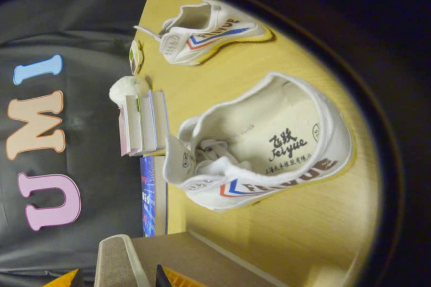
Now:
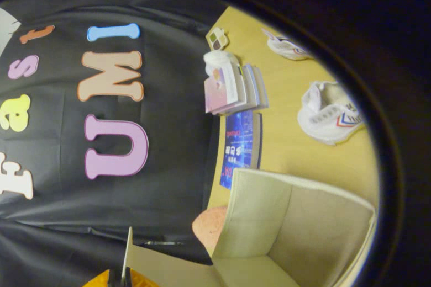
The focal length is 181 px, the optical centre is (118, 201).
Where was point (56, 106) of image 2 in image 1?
out of view
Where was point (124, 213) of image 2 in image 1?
[72, 257]
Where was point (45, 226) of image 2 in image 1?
[9, 272]
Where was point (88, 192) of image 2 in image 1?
[38, 240]
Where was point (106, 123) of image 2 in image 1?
[36, 179]
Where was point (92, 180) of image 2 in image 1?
[38, 231]
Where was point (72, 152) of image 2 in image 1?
[14, 208]
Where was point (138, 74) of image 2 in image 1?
[59, 120]
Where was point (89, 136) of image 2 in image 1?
[24, 193]
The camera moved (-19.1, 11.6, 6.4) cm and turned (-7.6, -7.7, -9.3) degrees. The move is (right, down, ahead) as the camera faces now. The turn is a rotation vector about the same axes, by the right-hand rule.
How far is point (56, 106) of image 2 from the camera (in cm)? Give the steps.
Same point in image 1: out of view, so can't triangulate
Depth ≈ 73.5 cm
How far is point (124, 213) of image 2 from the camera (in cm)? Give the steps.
Same point in image 1: (72, 257)
Lens distortion: too large to triangulate
Depth ≈ 90.8 cm
